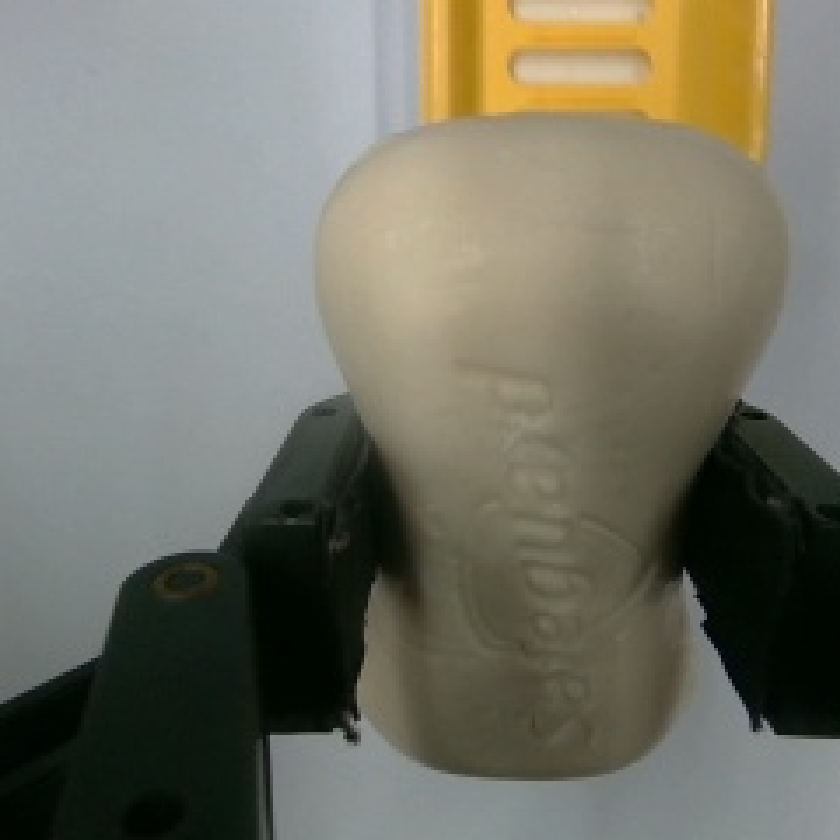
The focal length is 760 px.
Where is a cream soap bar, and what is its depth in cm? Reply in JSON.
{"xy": [551, 250], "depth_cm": 7.0}
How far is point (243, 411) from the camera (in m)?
0.247
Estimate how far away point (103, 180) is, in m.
0.232
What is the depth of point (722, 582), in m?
0.085
